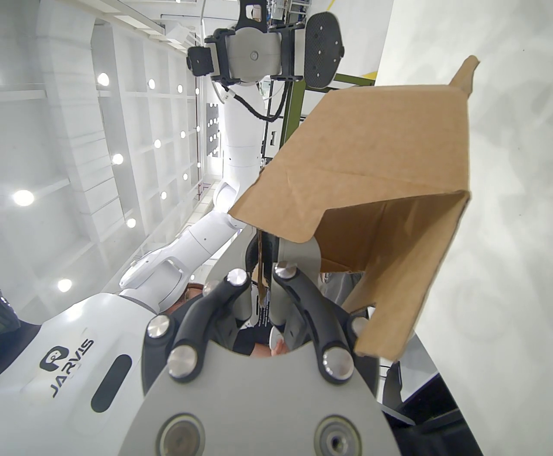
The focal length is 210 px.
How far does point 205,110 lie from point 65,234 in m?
4.499

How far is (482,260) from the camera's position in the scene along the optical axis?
0.229 metres

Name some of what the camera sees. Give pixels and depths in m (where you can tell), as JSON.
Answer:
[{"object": "carton", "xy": [367, 142], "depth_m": 0.091}, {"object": "bench", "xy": [497, 172]}]

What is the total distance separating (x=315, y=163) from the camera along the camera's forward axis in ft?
0.297

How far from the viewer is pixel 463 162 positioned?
77mm

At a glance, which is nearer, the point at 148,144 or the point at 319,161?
the point at 319,161

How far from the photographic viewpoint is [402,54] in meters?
0.400

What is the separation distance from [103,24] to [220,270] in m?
5.322

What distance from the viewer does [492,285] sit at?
213mm

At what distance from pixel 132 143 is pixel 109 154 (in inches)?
20.24

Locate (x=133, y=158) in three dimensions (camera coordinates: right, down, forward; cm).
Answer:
(-292.6, -118.6, 427.3)

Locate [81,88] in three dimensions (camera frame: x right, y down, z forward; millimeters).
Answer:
(-3132, -2074, 3157)

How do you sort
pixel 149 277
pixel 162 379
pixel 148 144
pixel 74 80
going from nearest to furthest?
pixel 162 379 → pixel 149 277 → pixel 74 80 → pixel 148 144

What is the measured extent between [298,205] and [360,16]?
2562mm

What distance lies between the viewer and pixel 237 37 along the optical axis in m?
0.196

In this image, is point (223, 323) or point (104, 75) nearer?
point (223, 323)

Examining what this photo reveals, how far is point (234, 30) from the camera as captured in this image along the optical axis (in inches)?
7.66

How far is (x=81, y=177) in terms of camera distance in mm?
3386
